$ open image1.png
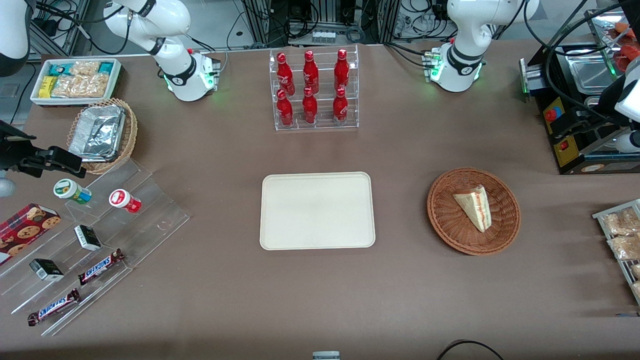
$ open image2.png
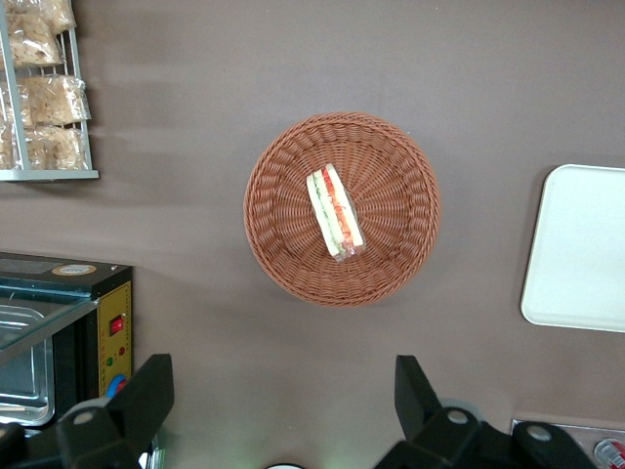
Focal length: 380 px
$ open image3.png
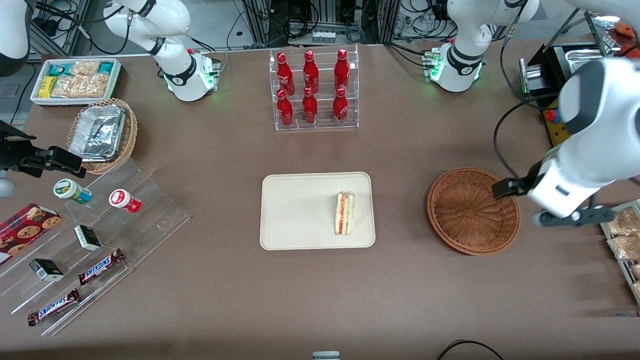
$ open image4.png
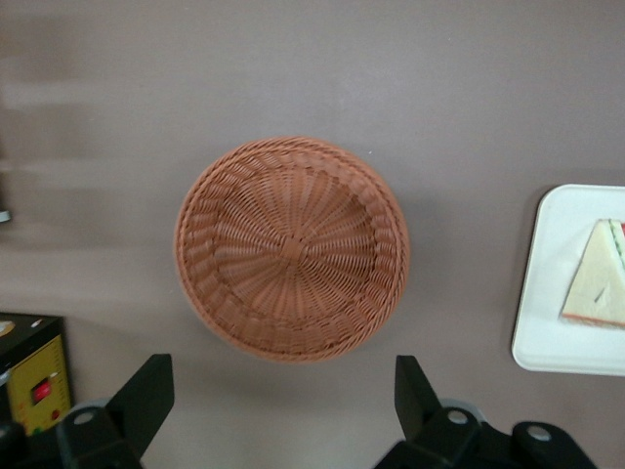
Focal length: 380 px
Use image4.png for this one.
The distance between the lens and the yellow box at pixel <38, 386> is 52.4 cm.
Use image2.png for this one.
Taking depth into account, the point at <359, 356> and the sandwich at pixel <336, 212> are 28.7 cm apart.
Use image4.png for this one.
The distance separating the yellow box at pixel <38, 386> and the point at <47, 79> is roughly 41.5 cm.
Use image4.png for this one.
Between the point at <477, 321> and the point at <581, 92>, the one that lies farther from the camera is the point at <477, 321>.
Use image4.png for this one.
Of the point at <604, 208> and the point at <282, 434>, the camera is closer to the point at <604, 208>.
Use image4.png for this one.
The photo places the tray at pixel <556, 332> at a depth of 53.1 cm.
